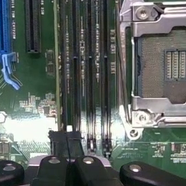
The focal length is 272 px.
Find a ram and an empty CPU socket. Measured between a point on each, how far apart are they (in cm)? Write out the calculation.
Ram: pixel (58, 26), depth ~ 18.7 cm
Empty CPU socket: pixel (176, 63), depth ~ 18.0 cm
Gap in the image plane ~ 8.3 cm
Depth gap = 18.7 - 18.0 = 0.7 cm
Straight-line distance = sqrt(gap in the image plane**2 + depth gap**2) = sqrt(8.3**2 + 0.7**2) = 8.3 cm
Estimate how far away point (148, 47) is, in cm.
18.1
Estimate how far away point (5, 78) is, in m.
0.179
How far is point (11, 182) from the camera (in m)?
0.094
